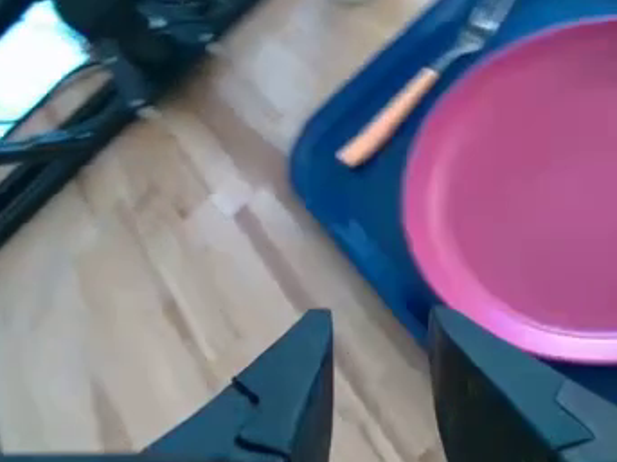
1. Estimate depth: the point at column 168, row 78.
67.8 cm
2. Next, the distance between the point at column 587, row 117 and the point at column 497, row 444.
40.1 cm
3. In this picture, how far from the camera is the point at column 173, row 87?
69.0 cm
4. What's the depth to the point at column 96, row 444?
51.6 cm
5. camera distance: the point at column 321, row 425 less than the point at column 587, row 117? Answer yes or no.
yes
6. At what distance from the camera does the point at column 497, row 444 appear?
7.3 cm
